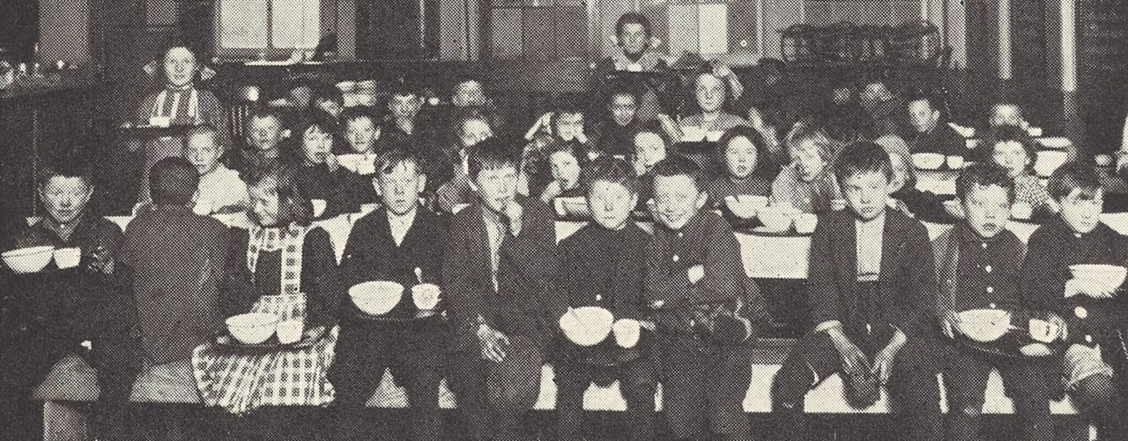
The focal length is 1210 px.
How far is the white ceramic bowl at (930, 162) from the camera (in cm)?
597.7
